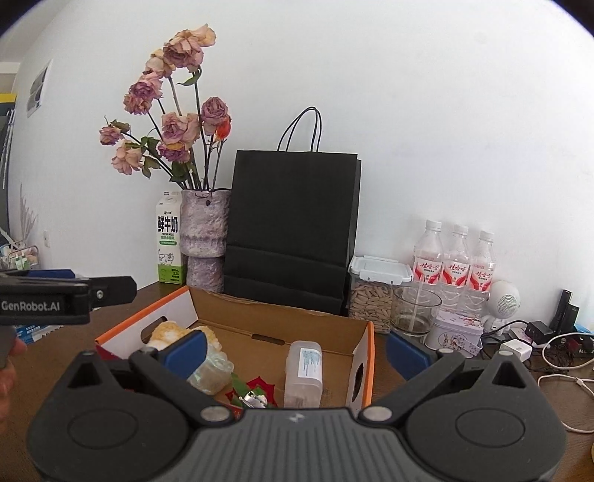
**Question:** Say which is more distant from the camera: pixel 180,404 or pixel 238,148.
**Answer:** Pixel 238,148.

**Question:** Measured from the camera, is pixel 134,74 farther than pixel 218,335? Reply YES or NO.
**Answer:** YES.

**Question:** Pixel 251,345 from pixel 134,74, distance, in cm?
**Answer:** About 97.4 centimeters.

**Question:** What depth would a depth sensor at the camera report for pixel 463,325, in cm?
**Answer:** About 42.7 centimeters.

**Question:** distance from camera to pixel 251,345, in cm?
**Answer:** About 44.3 centimeters.

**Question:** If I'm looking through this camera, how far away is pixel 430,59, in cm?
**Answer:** About 42.8 centimeters.

